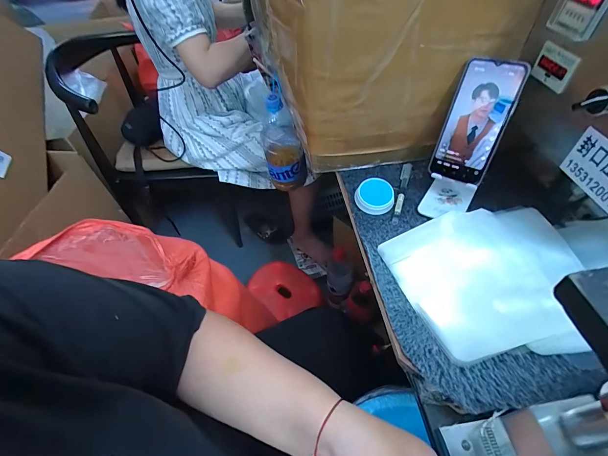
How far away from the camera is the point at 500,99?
40.7cm

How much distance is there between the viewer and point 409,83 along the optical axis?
450 millimetres

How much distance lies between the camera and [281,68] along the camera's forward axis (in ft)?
1.864

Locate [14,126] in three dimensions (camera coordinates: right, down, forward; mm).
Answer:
(-681, -238, 732)

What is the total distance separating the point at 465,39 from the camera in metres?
0.411

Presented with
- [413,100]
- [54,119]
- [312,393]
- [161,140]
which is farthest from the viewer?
[161,140]

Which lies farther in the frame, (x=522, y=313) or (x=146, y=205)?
(x=146, y=205)

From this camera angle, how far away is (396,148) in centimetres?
53.9

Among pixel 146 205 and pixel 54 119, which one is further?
pixel 146 205

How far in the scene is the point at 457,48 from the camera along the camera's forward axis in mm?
418

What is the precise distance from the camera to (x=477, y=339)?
1.167ft

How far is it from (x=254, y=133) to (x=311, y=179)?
0.737 feet

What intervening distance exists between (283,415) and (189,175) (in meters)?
0.884

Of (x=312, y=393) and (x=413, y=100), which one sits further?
(x=413, y=100)

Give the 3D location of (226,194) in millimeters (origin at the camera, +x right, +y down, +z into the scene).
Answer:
(-293, -125, 1171)

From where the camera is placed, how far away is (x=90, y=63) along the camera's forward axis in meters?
1.228

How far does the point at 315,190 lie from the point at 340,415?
99.1cm

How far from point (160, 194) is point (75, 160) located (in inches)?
10.33

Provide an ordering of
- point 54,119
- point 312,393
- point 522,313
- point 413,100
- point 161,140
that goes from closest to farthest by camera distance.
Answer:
point 312,393, point 522,313, point 413,100, point 54,119, point 161,140

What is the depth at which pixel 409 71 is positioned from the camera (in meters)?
0.435

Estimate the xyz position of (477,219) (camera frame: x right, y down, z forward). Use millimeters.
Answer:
(247, -12, 442)

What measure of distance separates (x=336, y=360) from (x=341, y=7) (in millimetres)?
549

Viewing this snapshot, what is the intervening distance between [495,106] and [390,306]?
0.299m
